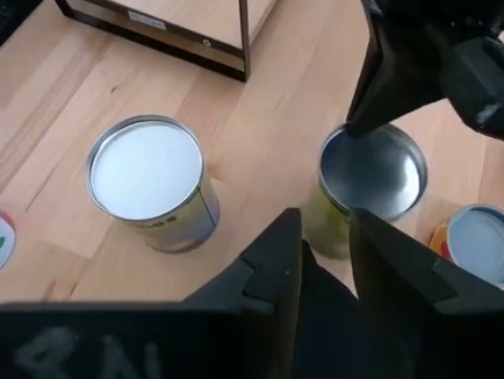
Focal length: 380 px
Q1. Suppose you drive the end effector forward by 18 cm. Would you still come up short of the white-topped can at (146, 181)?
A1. no

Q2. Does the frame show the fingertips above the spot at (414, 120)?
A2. no

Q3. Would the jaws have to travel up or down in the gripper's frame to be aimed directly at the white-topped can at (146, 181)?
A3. down

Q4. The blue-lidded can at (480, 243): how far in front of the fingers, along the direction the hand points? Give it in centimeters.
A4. 15.6

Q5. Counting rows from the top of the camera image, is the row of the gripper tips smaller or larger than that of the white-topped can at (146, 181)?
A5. larger

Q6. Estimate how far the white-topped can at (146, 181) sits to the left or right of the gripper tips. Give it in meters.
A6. left by 0.095

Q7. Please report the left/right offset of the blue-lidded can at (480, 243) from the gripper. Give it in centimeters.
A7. right by 13.5

